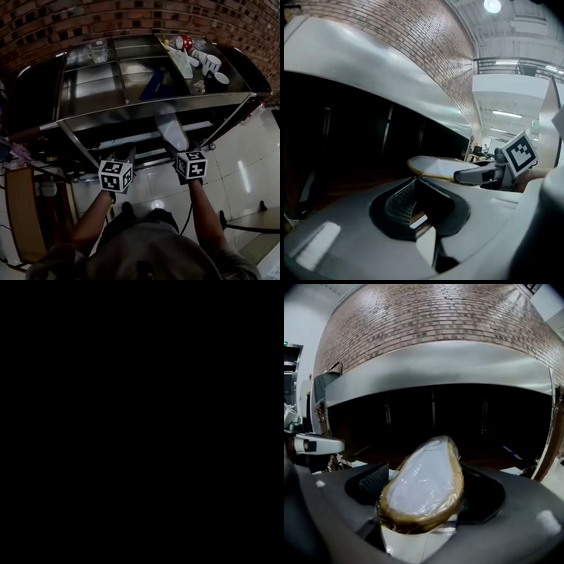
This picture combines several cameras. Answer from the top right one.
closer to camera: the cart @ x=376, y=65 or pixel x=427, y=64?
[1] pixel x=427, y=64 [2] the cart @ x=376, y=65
2
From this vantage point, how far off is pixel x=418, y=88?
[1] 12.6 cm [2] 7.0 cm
1
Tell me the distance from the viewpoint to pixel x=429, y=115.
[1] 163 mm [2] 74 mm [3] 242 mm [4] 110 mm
1
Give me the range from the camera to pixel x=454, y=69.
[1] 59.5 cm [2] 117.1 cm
2
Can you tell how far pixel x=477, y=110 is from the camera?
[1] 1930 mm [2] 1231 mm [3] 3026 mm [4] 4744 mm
3
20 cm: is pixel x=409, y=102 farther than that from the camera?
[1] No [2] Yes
1
